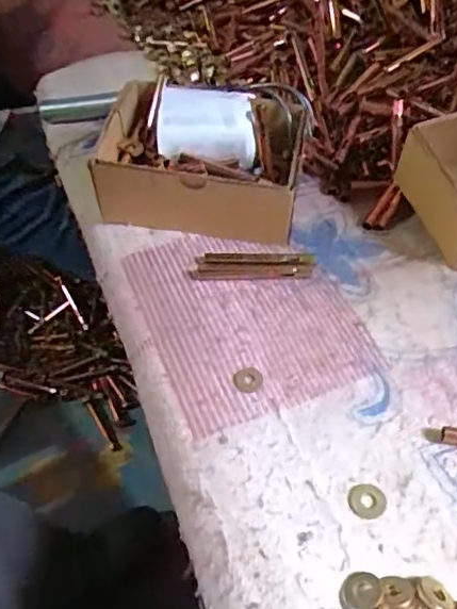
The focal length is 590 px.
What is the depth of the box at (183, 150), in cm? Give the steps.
Edges: (89, 162), (300, 162)
Actual size ≈ 20.8 cm
Apparent size = 300 − 89 = 211 px
Distance from the camera = focal length × actual size ÷ apparent size = 590 × 20.8 ÷ 211 = 58.2 cm
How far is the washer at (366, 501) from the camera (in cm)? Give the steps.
Edges: (347, 500), (386, 500)
Actual size ≈ 2.8 cm
Apparent size = 386 − 347 = 39 px
Distance from the camera = focal length × actual size ÷ apparent size = 590 × 2.8 ÷ 39 = 42.4 cm
